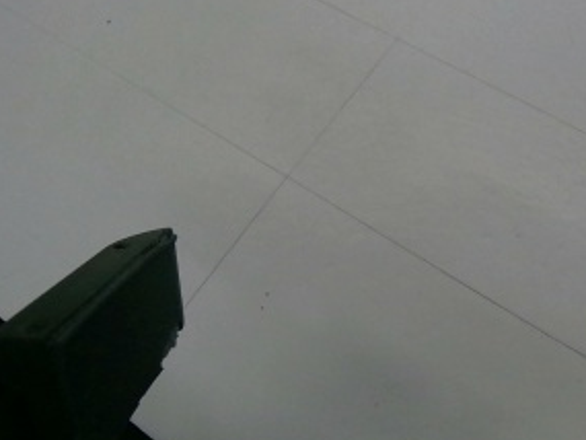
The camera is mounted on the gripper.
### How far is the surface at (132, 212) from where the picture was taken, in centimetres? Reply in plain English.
In camera coordinates, the surface at (132, 212) has a depth of 19.9 cm.

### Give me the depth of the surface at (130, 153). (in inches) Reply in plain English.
The surface at (130, 153) lies at roughly 8.3 in from the camera.

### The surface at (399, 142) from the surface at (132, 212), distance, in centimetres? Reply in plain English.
Going straight from the surface at (399, 142) to the surface at (132, 212) covers 12.0 cm.

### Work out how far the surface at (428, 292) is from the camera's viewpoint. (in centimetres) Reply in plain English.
The surface at (428, 292) lies at roughly 17.3 cm from the camera.

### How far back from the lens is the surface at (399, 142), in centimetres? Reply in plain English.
The surface at (399, 142) has a depth from the camera of 19.9 cm.

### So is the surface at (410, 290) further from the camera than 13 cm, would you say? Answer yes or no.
Yes.

